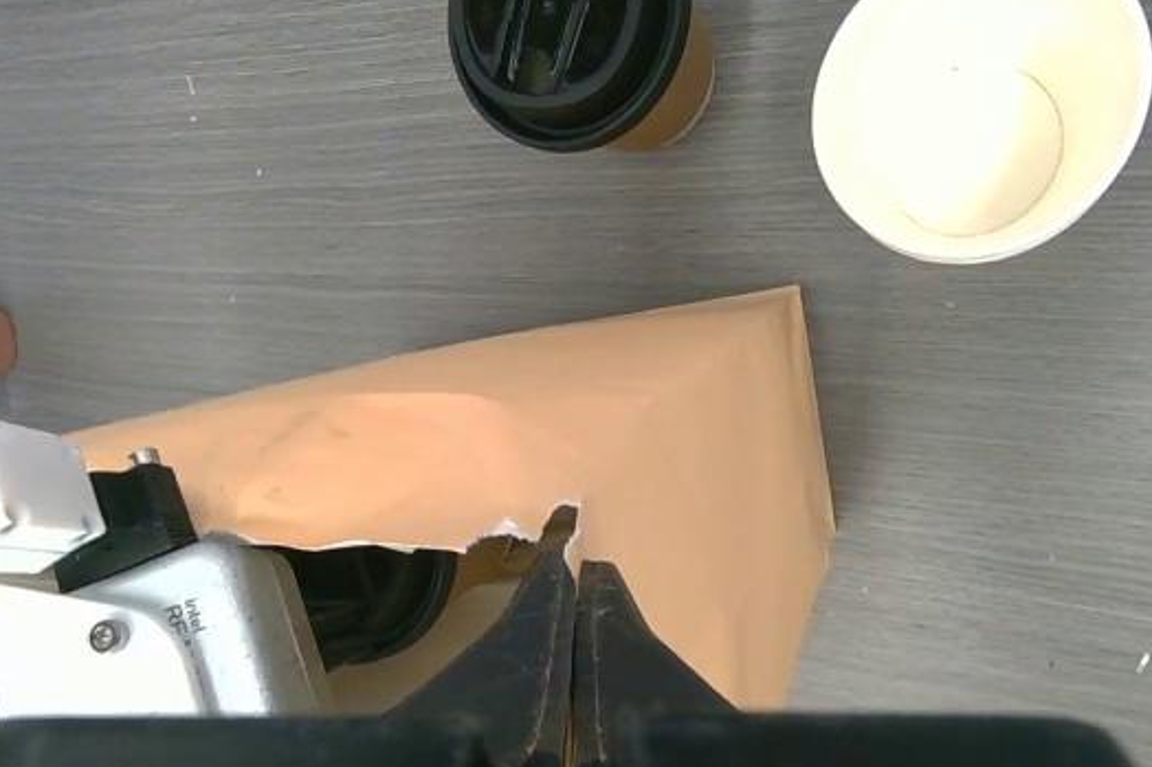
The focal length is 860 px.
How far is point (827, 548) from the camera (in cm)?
37.6
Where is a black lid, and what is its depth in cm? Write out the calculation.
Position in the image: (568, 40)
Edges: (451, 52), (682, 52)
Size in the image = 682 - 451 = 231 px
Actual size ≈ 8.0 cm
Depth = focal length × actual size / size in the image = 860 × 8.0 / 231 = 29.8 cm
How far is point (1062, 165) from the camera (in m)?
0.297
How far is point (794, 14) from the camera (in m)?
0.352
